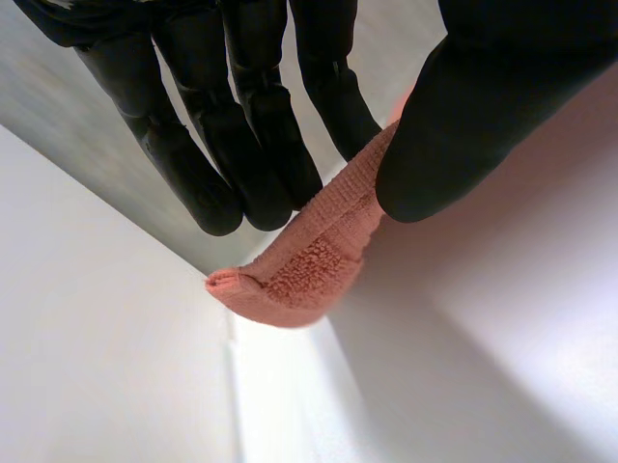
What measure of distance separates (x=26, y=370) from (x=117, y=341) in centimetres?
9.0

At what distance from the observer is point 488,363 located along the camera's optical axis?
236 millimetres

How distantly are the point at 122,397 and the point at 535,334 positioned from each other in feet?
1.02

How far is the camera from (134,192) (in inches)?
22.14

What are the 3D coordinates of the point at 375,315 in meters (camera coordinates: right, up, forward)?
(0.057, -0.071, 0.332)

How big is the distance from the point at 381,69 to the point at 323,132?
5.22 inches

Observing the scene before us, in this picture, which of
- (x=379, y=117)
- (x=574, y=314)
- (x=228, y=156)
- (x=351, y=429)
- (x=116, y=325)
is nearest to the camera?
(x=228, y=156)

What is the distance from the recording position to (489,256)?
0.29m

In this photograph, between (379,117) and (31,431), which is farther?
(379,117)

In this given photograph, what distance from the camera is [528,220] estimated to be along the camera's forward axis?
0.917 ft

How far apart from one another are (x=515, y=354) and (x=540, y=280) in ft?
0.17

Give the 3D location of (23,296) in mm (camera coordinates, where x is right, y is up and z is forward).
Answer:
(-239, -52, 314)

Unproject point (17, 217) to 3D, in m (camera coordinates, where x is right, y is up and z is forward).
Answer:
(-0.303, 0.018, 0.390)

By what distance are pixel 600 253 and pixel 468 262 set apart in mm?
85

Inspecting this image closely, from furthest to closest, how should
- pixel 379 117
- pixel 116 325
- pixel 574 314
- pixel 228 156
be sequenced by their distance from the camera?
pixel 379 117, pixel 116 325, pixel 574 314, pixel 228 156

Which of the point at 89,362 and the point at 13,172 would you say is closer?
the point at 89,362

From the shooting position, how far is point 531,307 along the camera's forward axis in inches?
9.41

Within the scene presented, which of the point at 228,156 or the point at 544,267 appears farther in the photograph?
the point at 544,267

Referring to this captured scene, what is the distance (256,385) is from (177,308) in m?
0.15

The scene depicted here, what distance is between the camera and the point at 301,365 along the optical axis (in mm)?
359

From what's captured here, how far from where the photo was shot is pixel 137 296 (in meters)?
0.43

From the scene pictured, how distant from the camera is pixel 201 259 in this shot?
2.056 feet

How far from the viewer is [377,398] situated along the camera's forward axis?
27.6 cm
